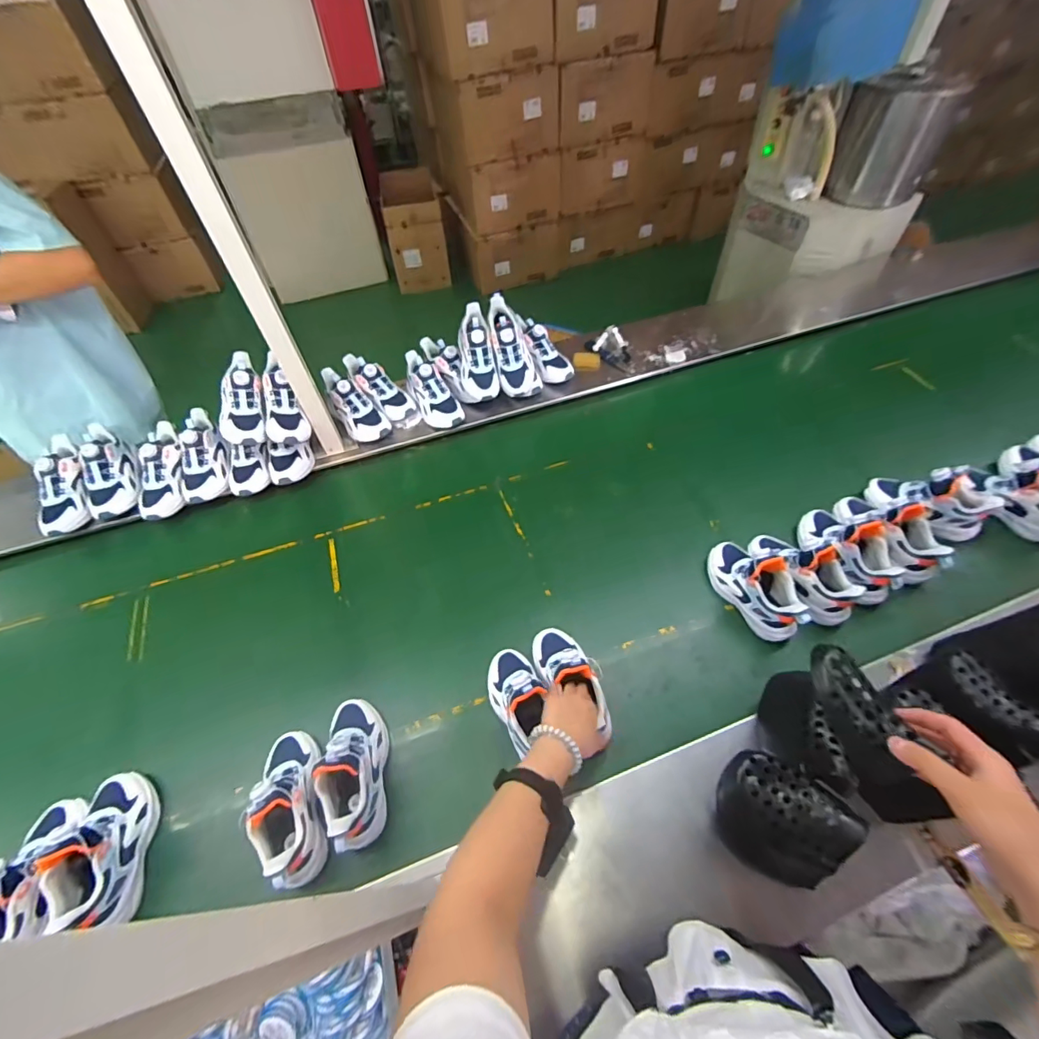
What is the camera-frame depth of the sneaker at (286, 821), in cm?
63.2
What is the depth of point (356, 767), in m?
0.620
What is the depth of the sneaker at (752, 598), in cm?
80.5
